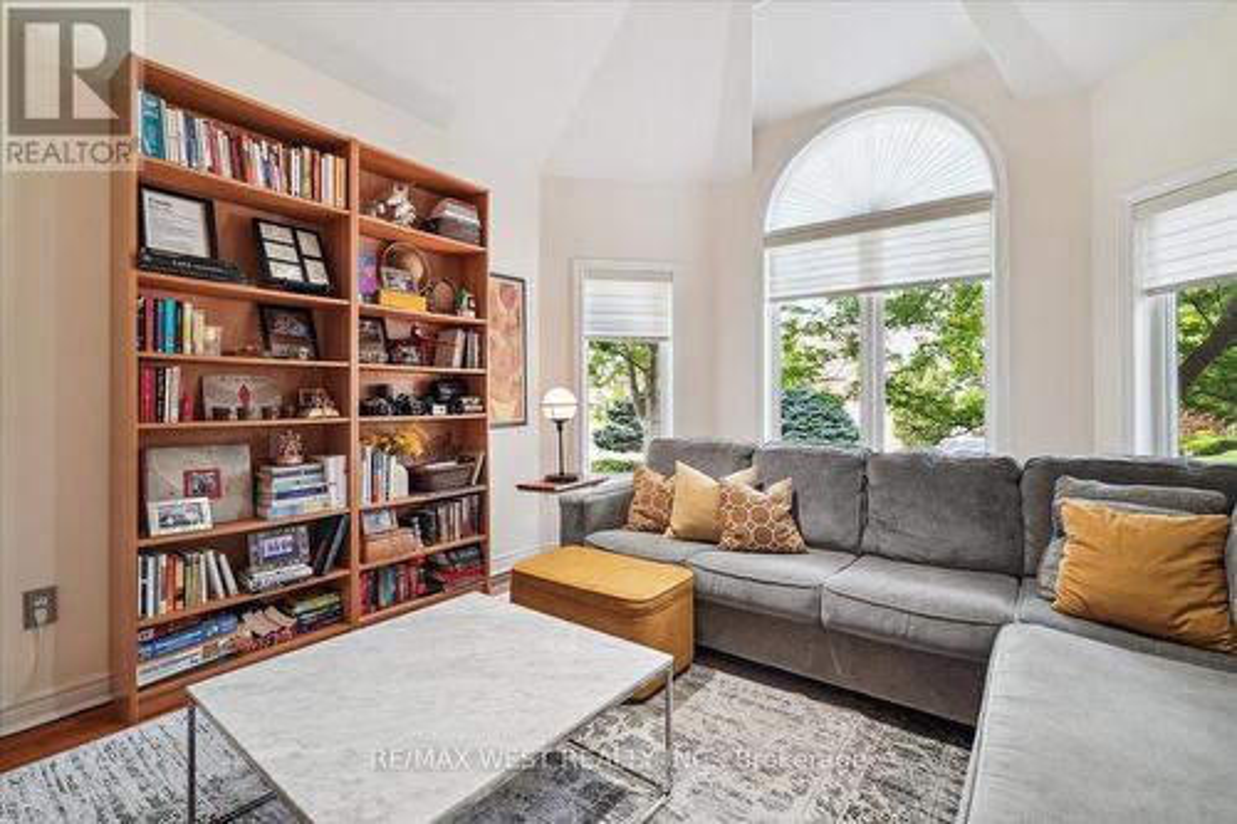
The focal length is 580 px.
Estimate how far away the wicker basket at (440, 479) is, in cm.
308.0
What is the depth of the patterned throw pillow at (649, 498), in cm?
297.7
